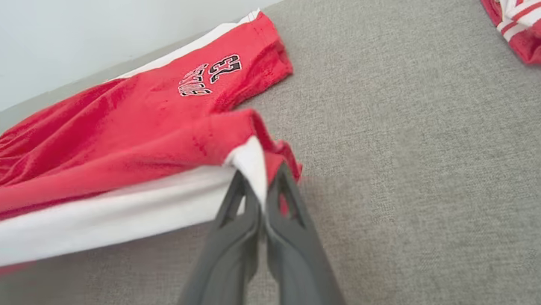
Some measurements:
> I'd like to know which is nearer the camera: the spot at (42, 22) or the spot at (431, 98).
The spot at (431, 98).
> What's the depth of the spot at (4, 235) in this frame? (Unit: inches)
6.6 inches.
> What's the camera's distance to the spot at (7, 303)? (Unit: inches)
10.3 inches.
